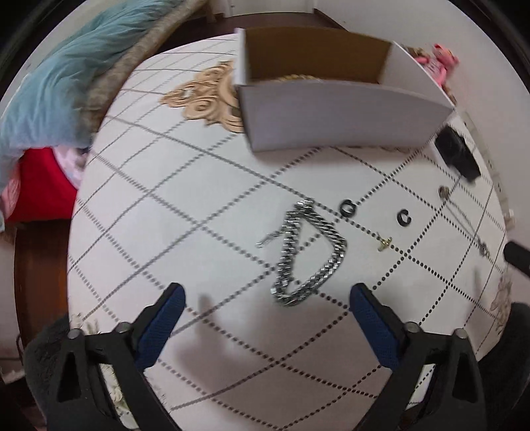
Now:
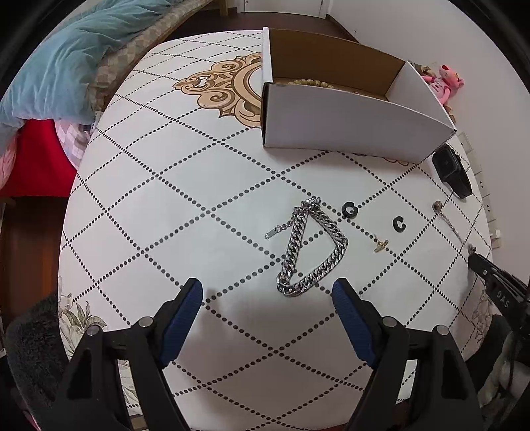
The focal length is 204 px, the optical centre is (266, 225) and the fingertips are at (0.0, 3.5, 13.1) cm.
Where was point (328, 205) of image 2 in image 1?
[323, 205]
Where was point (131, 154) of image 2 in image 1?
[124, 174]
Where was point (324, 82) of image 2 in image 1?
[310, 75]
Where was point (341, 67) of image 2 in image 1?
[326, 58]
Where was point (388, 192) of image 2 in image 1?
[389, 183]
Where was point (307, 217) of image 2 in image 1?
[301, 221]
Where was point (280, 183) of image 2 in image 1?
[271, 188]
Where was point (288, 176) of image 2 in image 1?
[278, 179]
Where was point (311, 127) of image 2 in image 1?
[297, 124]
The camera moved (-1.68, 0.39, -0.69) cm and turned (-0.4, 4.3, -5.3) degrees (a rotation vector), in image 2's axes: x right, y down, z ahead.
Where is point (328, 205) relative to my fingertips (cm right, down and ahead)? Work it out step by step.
Match in image 1: (323, 205)
Lens distortion: small
Corrected for the turn = (323, 205) rotated by (0.4, -4.3, 5.3) degrees = (308, 208)
Shift in x = 308 - 328 = -20 px
Pixels from centre = 308 - 266 = 42 px
Depth = (focal length * move right - pixels from centre * move ahead) / shift = (204 * (-1.68) - 42 * (-0.69)) / (-20) = (-342.72 - (-28.98)) / (-20) = -313.74 / (-20) = 15.7 cm
Right of the camera = (x - centre x) * depth / focal length = (328 - 266) * 15.7 / 204 = 4.8 cm
Down from the camera = (y - centre y) * depth / focal length = (205 - 225) * 15.7 / 204 = -1.5 cm
From the fingertips = (right, down, depth) - fingertips = (4.8, -1.5, 15.7) - (0.0, 3.5, 13.1) = (4.8, -5.0, 2.6) cm
Between the fingers? no
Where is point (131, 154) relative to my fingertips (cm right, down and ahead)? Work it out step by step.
Match in image 1: (124, 174)
Lens distortion: too large to triangulate
Estimated depth ~ 16.4 cm
Right of the camera ~ -13.7 cm
Down from the camera ~ -7.2 cm
From the fingertips = (right, down, depth) - fingertips = (-13.7, -7.2, 16.4) - (0.0, 3.5, 13.1) = (-13.7, -10.7, 3.3) cm
Between the fingers? no
